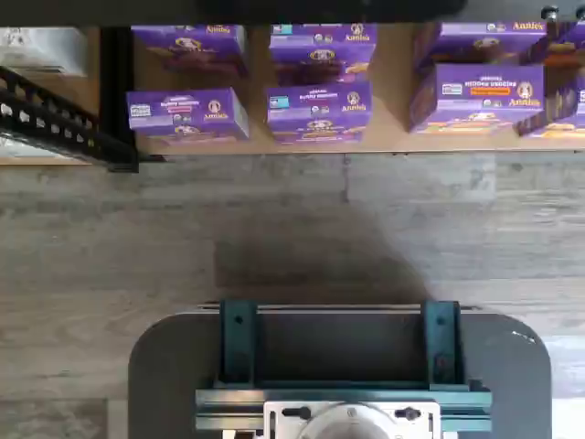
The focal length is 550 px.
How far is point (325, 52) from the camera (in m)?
0.738
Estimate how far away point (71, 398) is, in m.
1.016
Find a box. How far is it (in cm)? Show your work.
Location: (330, 112)
Edges: (267, 114), (371, 111)
Apparent span = sqrt((371 - 267)^2 + (114 - 111)^2) = 104 px
True span: about 13.5 cm
Depth = focal length * true span / apparent span = 550 * 13.5 / 104 = 71.4 cm
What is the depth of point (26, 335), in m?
1.019
